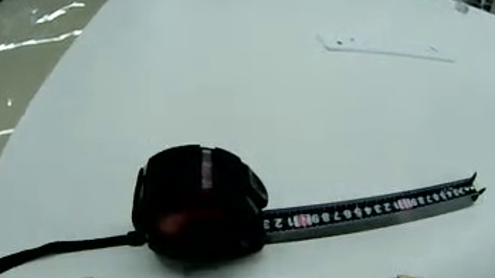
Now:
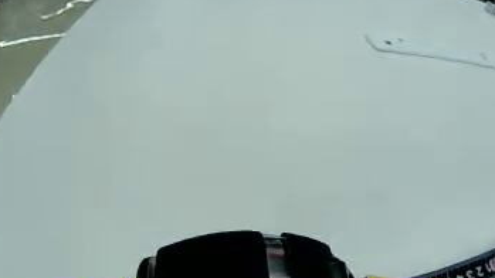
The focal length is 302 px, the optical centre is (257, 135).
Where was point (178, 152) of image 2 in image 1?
[166, 124]
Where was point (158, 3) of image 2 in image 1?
[150, 14]
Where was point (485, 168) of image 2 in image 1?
[411, 137]
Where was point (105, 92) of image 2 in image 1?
[112, 85]
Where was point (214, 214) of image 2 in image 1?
hidden
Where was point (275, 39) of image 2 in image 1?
[244, 42]
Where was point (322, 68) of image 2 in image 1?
[279, 64]
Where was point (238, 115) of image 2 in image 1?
[210, 99]
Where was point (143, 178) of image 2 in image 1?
[142, 141]
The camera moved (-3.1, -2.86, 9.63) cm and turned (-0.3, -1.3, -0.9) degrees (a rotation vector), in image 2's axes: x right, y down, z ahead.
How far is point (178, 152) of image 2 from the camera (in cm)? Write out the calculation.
Same point in image 1: (166, 124)
Lens distortion: small
With the camera's turn undone = (166, 124) rotated by (0.3, 1.3, 0.9) degrees = (174, 121)
Parallax in y = 121 - 152 = -31 px
Pixels from centre = 121 - 135 = -14 px
Depth = (focal length × move down - pixels from centre × move ahead) / parallax = (302 × (-2.86) - (-14) × 9.63) / (-31) = (-863.72 - (-134.82)) / (-31) = -728.9 / (-31) = 23.5 cm
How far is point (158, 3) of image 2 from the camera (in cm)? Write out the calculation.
Same point in image 1: (150, 14)
Lens distortion: too large to triangulate
Depth by eye ≈ 46.0 cm
